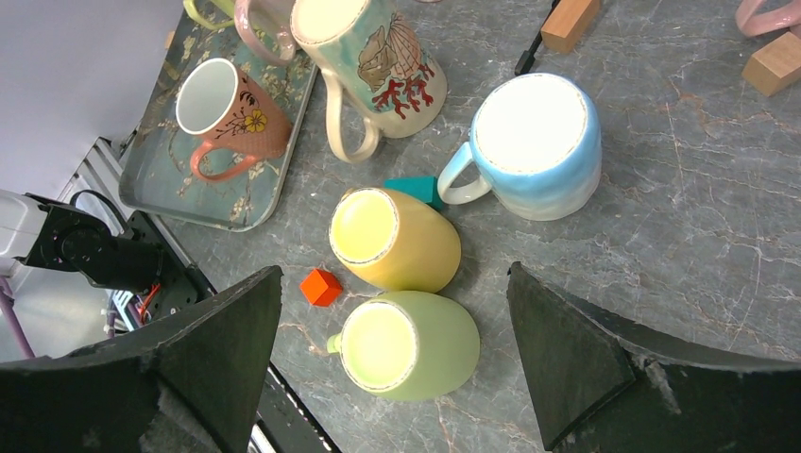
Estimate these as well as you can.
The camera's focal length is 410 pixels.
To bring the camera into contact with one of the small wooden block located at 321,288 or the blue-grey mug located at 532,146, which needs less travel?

the blue-grey mug

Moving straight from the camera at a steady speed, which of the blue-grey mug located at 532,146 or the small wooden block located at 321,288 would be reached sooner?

the blue-grey mug

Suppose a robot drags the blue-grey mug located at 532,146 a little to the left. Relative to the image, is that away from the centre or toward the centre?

toward the centre

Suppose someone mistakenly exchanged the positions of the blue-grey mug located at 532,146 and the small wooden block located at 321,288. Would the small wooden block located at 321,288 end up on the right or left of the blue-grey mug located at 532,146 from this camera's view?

right

